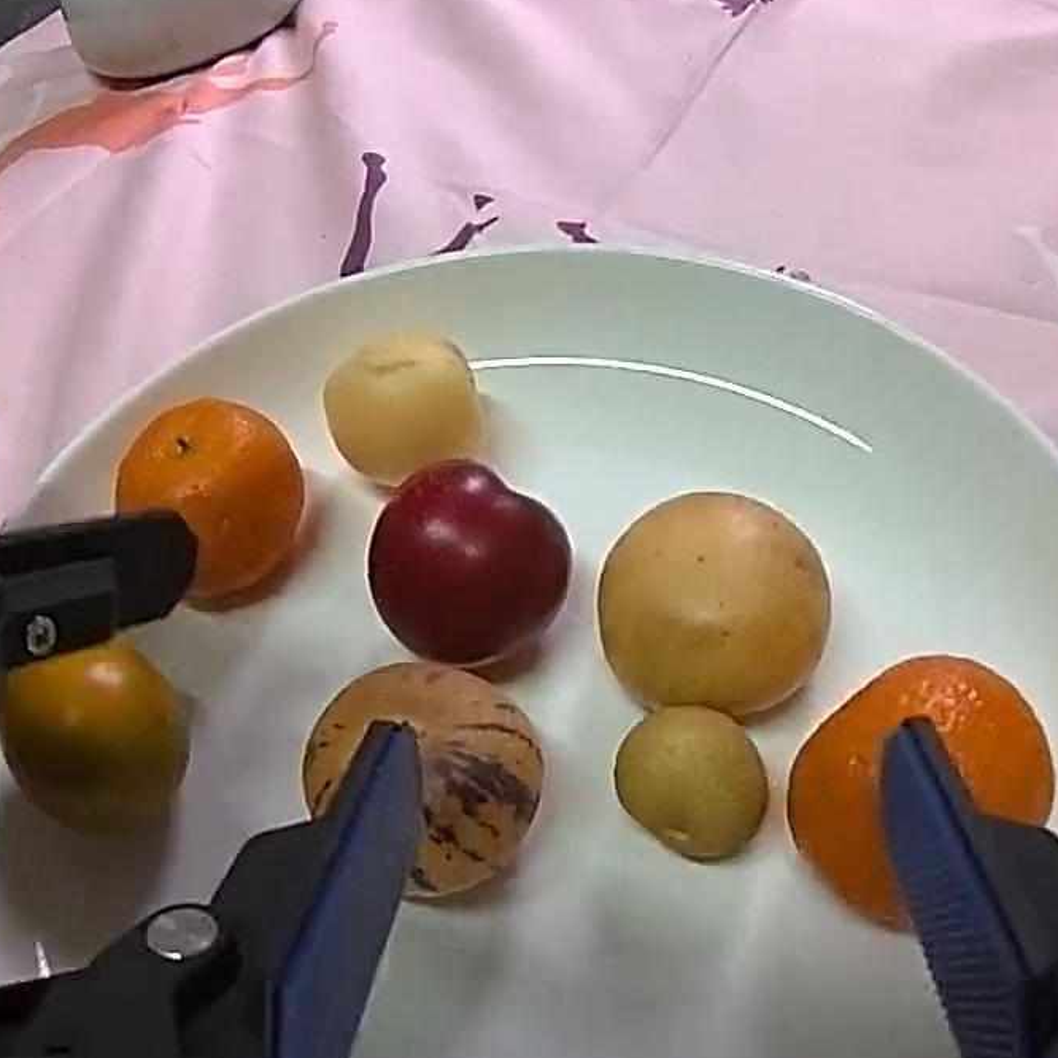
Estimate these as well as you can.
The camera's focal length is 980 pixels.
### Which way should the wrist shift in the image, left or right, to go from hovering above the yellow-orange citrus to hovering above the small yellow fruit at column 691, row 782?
right

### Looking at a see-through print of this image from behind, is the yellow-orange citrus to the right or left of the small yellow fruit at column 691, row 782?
right

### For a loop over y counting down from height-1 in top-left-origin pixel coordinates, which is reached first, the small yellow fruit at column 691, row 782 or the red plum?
the small yellow fruit

